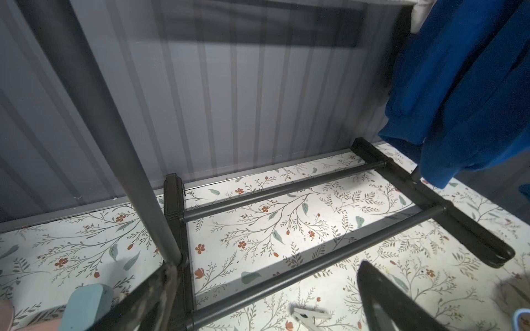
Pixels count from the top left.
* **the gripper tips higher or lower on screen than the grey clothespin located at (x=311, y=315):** higher
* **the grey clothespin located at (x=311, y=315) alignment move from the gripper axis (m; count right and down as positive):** (+0.069, +0.221)
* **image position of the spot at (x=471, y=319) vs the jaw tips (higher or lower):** lower
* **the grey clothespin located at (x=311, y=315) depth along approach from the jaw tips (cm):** 8.9
